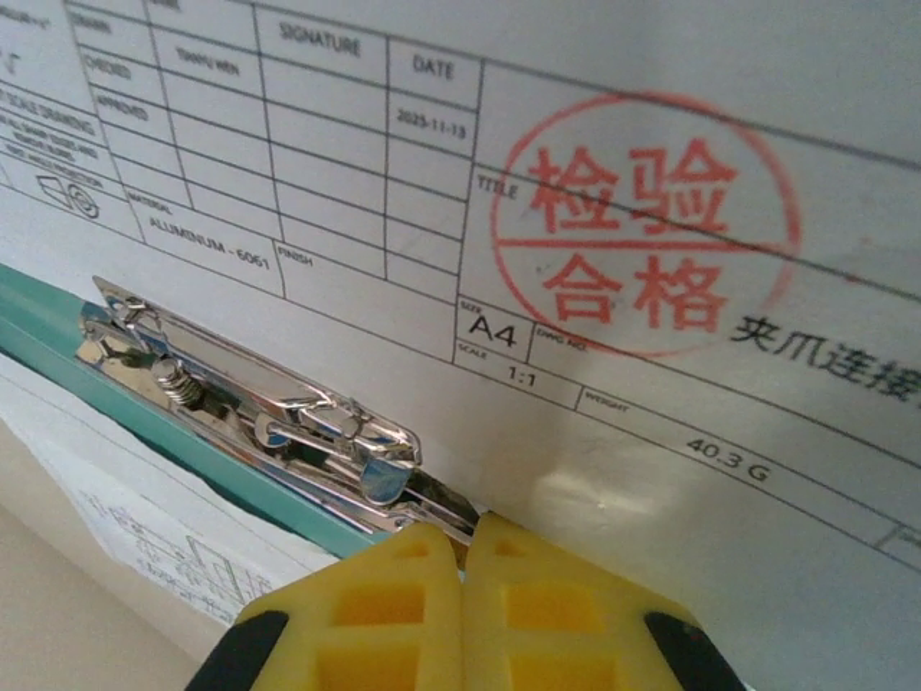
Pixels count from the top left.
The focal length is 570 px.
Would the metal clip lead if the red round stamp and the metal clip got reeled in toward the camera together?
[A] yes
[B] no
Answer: [B] no
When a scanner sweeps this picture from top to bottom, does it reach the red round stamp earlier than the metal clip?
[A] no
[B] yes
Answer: [B] yes
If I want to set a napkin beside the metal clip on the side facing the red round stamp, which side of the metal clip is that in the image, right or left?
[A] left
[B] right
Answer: [B] right
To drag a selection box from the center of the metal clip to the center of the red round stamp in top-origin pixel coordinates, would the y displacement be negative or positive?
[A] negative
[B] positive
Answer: [A] negative
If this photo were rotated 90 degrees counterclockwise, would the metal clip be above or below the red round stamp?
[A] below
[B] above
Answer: [A] below
